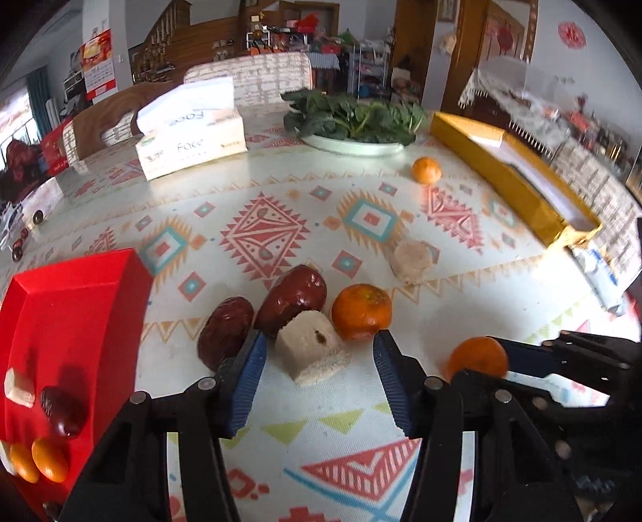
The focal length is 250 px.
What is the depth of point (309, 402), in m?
0.119
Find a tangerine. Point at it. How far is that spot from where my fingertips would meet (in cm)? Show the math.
Where the fingertips would meet: pixel (319, 335), depth: about 13.1 cm
Tangerine: pixel (362, 308), depth: about 12.4 cm
Forward = object depth - fingertip depth = 12.4 - 13.1 = -0.7 cm
Right of the fingertips: about 2.2 cm
Down from the fingertips: about -1.5 cm
Distance = sqrt(forward^2 + right^2 + down^2) = sqrt((-0.7)^2 + 2.2^2 + (-1.5)^2) = 2.8 cm
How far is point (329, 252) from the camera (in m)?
0.185
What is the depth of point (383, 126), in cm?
24.8
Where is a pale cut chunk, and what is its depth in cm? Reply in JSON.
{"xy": [308, 345], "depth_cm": 10.6}
